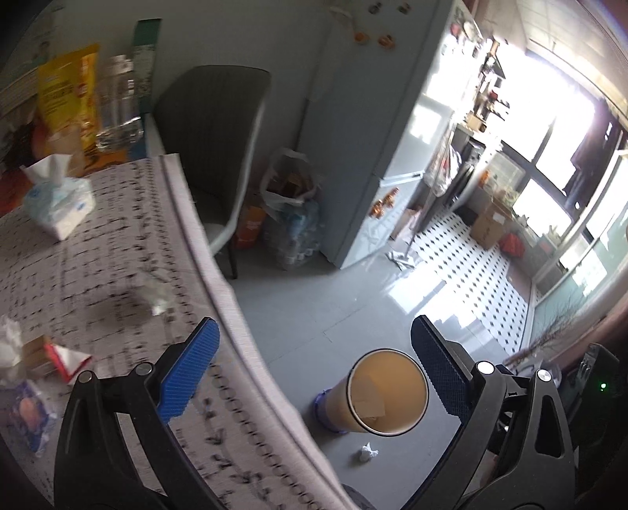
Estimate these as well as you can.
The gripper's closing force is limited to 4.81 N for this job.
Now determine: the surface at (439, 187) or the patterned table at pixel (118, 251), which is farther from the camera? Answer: the surface at (439, 187)
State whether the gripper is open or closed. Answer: The gripper is open.
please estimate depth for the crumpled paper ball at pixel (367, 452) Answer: approx. 662 millimetres
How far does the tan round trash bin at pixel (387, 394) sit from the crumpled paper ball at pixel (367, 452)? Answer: approx. 303 millimetres
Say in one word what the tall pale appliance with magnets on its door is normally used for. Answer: Refrigeration
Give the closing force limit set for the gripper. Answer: 4.81 N
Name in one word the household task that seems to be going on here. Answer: Cleaning
